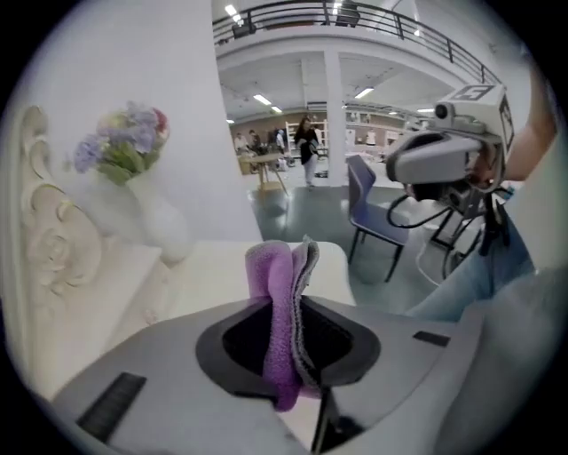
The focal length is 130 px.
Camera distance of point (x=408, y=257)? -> 40.0 inches
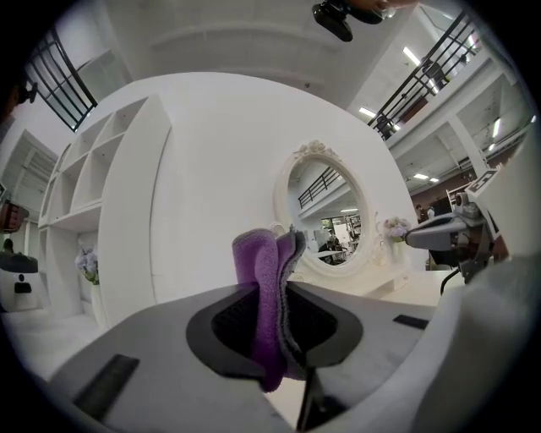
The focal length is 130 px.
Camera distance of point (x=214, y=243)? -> 19.0 inches
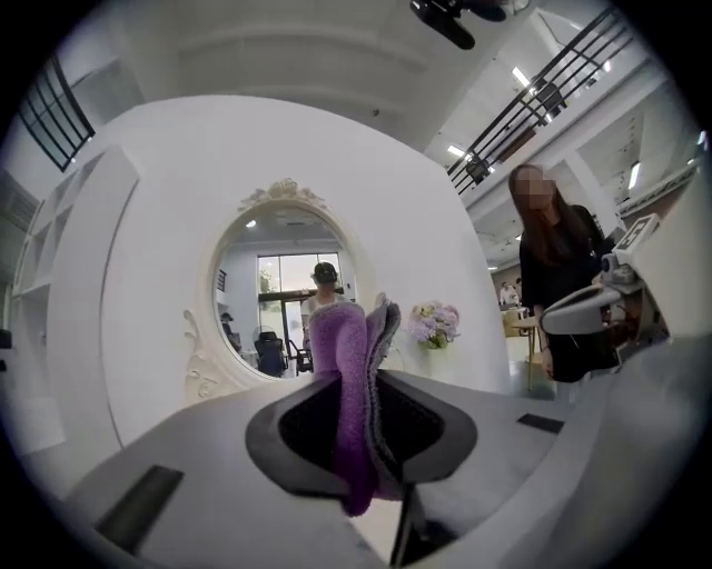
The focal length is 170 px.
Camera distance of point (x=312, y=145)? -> 26.4 inches
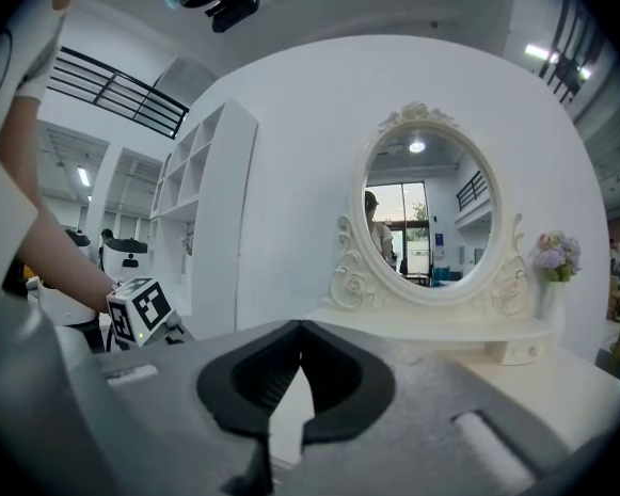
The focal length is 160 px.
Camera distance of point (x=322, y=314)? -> 20.3 inches
